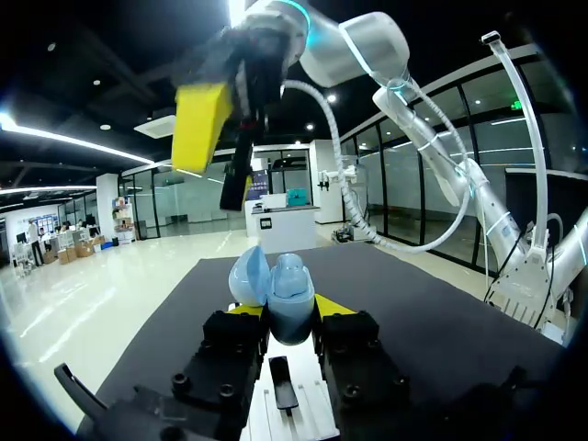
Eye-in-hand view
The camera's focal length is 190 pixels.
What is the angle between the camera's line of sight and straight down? about 82 deg
